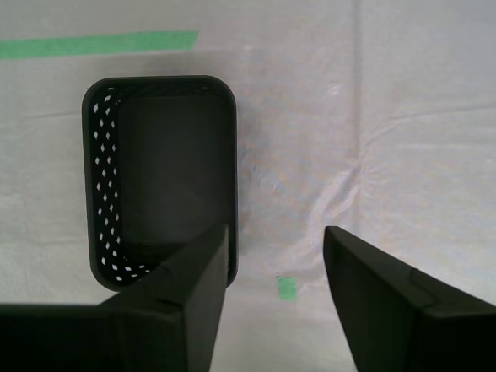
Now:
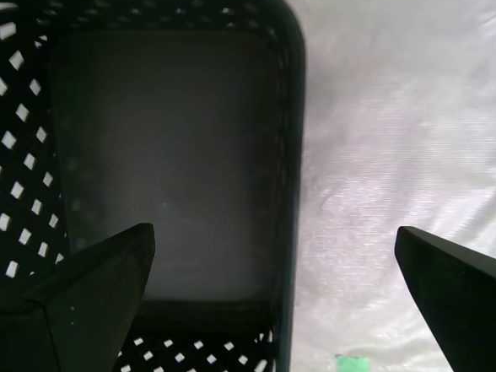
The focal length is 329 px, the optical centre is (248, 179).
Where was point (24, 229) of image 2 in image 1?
[105, 193]
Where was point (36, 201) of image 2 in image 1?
[110, 180]
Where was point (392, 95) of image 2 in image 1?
[291, 124]
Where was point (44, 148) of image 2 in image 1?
[114, 154]
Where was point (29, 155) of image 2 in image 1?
[109, 157]
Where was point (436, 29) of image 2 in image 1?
[308, 91]
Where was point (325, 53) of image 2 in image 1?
[255, 104]
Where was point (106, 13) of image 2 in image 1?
[151, 89]
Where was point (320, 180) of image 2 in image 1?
[258, 169]
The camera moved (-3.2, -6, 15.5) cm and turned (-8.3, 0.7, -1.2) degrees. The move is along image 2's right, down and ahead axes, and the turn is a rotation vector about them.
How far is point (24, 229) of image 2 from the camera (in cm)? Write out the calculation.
In image 1: (105, 193)
Lens distortion: small
Corrected for the turn = (105, 193) rotated by (8.3, -0.7, 1.2) degrees = (100, 142)
Shift in y = 142 - 229 = -87 px
Pixels from centre = 142 - 179 = -37 px
Depth = (focal length · move down - pixels from centre · move ahead) / shift = (329 · (-6) - (-37) · 15.5) / (-87) = (-1974 - (-573.5)) / (-87) = -1400.5 / (-87) = 16.1 cm
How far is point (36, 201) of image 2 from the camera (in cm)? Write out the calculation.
In image 1: (110, 180)
Lens distortion: small
Corrected for the turn = (110, 180) rotated by (8.3, -0.7, 1.2) degrees = (104, 129)
Shift in y = 129 - 201 = -72 px
Pixels from centre = 129 - 179 = -50 px
Depth = (focal length · move down - pixels from centre · move ahead) / shift = (329 · (-6) - (-50) · 15.5) / (-72) = (-1974 - (-775)) / (-72) = -1199 / (-72) = 16.7 cm
